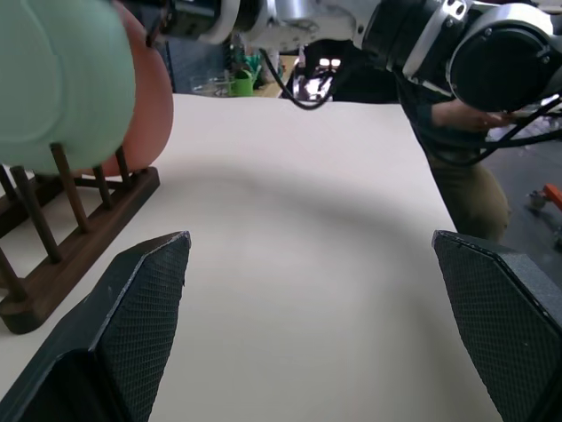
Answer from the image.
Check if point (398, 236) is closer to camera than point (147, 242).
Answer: No.
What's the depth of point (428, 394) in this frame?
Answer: 7.2 inches.
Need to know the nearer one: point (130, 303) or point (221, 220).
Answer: Point (130, 303).
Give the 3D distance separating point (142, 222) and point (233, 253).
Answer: 4.1 inches.
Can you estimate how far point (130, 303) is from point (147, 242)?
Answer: 0.8 inches.
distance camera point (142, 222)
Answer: 13.0 inches.
